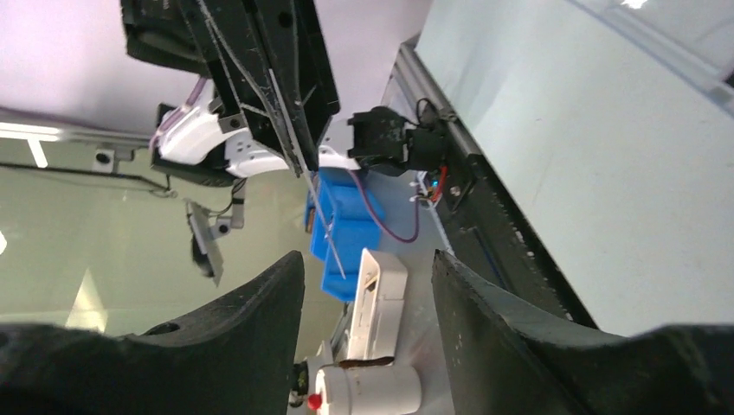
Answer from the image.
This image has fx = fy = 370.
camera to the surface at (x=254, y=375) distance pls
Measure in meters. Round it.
Around 0.08 m.
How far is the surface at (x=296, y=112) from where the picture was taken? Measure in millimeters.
Estimated at 182 mm.
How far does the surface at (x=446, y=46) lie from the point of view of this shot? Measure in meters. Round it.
Somewhere near 0.61 m.
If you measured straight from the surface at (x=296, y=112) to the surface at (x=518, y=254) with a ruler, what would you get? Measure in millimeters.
The distance is about 331 mm.
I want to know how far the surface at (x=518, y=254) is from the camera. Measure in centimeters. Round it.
I'd estimate 42 cm.
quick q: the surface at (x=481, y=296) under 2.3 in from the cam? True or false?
False.
